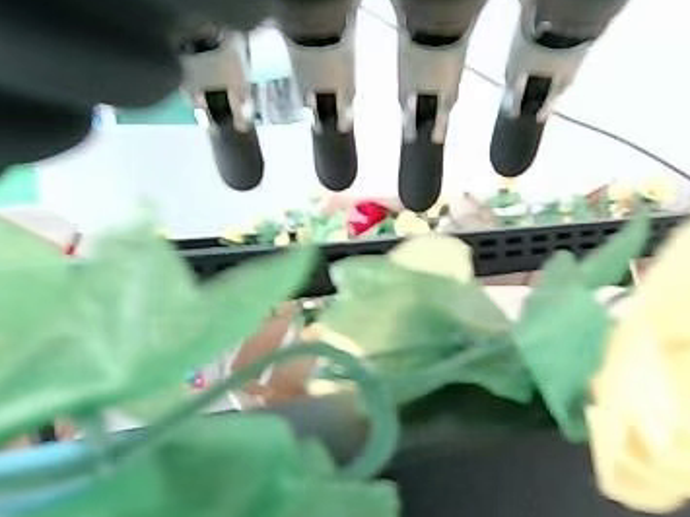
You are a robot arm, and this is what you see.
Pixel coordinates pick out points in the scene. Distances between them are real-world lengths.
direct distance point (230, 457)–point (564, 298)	5 centimeters.
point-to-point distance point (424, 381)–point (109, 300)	5 centimeters.
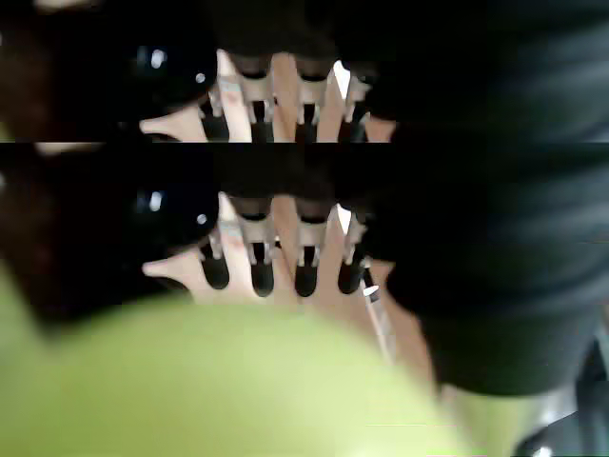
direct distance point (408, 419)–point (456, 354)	4 centimeters.
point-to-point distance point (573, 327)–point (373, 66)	9 centimeters.
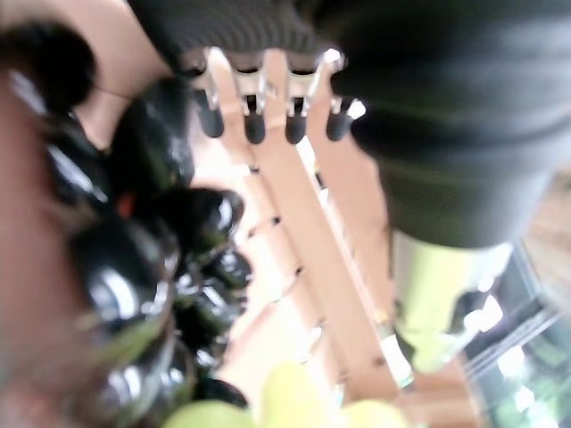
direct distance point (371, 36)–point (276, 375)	13 centimeters.
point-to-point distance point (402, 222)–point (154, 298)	7 centimeters.
